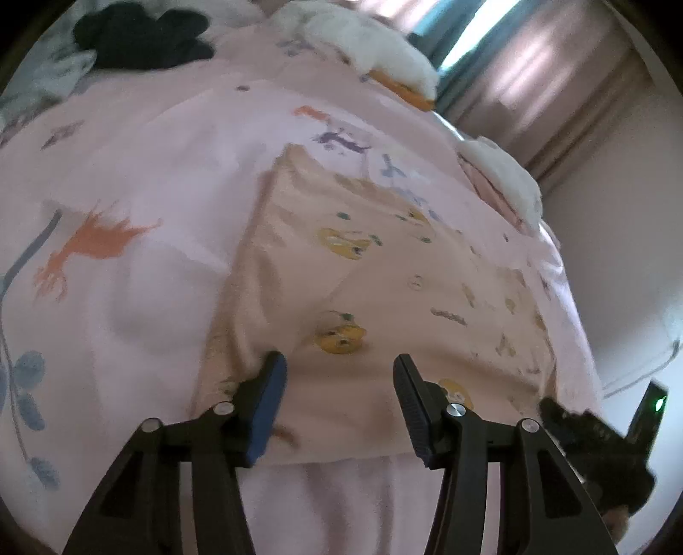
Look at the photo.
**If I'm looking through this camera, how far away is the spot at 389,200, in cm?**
about 22.7 cm

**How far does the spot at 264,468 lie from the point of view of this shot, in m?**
about 0.093 m

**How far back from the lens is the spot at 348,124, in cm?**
about 39.1 cm

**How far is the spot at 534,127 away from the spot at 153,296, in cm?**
about 174.1 cm

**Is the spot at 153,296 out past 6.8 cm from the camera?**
yes

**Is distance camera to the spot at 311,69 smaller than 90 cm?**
yes

